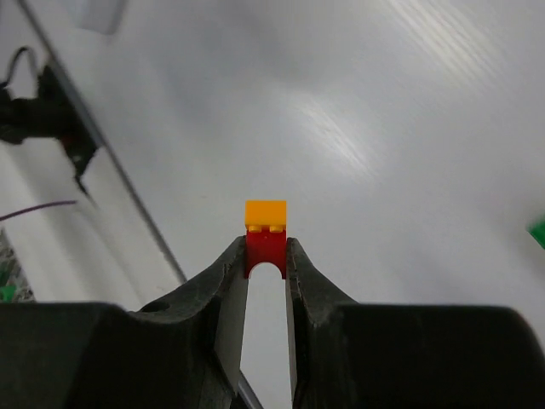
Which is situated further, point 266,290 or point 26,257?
point 26,257

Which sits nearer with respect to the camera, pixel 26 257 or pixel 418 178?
pixel 418 178

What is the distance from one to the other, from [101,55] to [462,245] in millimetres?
529

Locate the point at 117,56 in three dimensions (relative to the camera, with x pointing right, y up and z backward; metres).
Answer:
(-0.227, 0.205, -0.466)

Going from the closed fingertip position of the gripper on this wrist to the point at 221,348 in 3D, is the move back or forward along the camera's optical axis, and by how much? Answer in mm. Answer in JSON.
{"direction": "back", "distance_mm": 101}

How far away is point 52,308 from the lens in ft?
0.11

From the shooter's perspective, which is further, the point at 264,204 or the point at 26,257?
the point at 26,257

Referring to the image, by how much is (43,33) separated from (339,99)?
1.901 ft

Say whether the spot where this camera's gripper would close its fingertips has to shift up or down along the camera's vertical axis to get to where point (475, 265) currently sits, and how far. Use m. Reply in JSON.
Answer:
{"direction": "down", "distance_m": 0.029}

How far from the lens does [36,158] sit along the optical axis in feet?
2.21

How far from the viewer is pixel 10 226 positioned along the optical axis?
802mm

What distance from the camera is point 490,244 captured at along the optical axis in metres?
0.24

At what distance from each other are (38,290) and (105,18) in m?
0.64

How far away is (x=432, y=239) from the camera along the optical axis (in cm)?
26.7

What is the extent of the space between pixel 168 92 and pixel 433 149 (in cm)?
32.0

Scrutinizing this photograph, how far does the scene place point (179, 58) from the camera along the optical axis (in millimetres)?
397

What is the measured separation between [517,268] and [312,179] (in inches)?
6.96

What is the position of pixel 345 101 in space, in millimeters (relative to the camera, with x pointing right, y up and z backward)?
(58, 88, -291)

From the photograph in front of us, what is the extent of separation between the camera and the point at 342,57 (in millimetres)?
286

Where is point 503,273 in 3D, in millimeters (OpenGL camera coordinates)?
(164, -52, -242)

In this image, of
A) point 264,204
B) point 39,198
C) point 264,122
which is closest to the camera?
point 264,204

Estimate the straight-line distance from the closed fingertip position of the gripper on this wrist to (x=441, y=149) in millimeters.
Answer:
176

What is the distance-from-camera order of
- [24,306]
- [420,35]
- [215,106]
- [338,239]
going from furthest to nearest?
[215,106]
[338,239]
[420,35]
[24,306]

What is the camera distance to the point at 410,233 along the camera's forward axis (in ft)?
0.90

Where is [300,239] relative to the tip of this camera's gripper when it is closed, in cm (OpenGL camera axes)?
(2.6, -1.8, -18.9)

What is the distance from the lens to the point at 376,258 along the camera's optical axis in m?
0.30

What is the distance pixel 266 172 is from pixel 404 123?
0.477 ft
